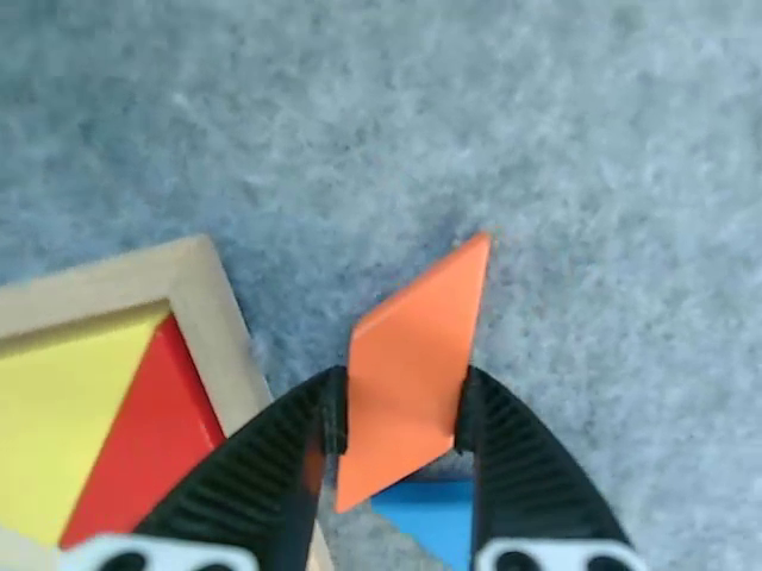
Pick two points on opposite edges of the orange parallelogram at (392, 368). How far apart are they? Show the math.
Actual size: about 2.4 cm
Endpoints: (349, 360), (463, 381)
Size in pixels = sqrt((463 - 349)^2 + (381 - 360)^2) = 116 px
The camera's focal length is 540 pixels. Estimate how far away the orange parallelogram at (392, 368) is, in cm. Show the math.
Distance from the camera = focal length * actual size / size in pixels = 540 * 2.4 / 116 = 11.2 cm
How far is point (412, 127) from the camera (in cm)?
10.4
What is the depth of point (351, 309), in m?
0.117
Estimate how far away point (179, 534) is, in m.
0.076
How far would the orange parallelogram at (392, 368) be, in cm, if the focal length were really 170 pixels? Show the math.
Distance from the camera = focal length * actual size / size in pixels = 170 * 2.4 / 116 = 3.5 cm
